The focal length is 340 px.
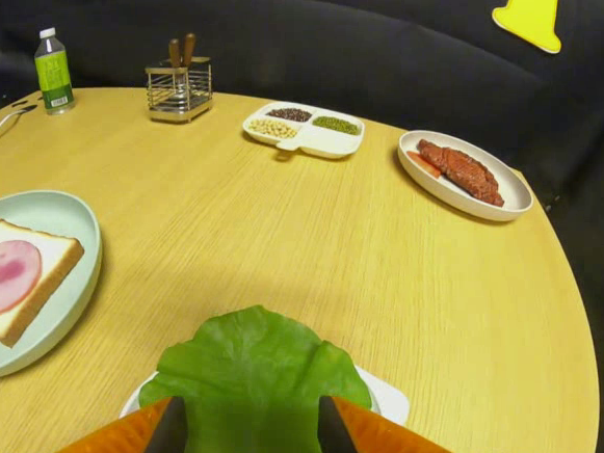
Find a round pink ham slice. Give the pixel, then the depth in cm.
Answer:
(7, 278), 18.1 cm

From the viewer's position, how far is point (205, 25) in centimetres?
53.7

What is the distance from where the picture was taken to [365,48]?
20.86 inches

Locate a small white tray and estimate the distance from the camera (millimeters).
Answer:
[389, 397], 172 millimeters

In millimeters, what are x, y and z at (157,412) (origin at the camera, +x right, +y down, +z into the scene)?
(-59, 88, 111)

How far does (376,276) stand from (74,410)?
249mm

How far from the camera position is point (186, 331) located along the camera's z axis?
0.678 feet

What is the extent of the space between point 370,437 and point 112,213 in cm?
30.9

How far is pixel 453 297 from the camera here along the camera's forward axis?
0.865ft

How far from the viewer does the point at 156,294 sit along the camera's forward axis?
0.230 metres

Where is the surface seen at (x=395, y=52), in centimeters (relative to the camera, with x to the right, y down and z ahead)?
(17.5, -36.3, 52.3)

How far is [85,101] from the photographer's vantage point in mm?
571

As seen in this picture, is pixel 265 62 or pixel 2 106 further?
pixel 2 106

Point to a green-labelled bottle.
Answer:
(53, 69)

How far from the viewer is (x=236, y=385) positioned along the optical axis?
14.5 centimetres

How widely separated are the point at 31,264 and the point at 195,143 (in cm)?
28.8

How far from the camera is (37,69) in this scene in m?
0.422

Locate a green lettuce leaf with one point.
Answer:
[252, 370]

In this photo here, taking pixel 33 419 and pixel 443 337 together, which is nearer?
pixel 33 419

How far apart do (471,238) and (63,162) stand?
1.665ft

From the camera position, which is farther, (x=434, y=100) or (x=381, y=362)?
(x=434, y=100)
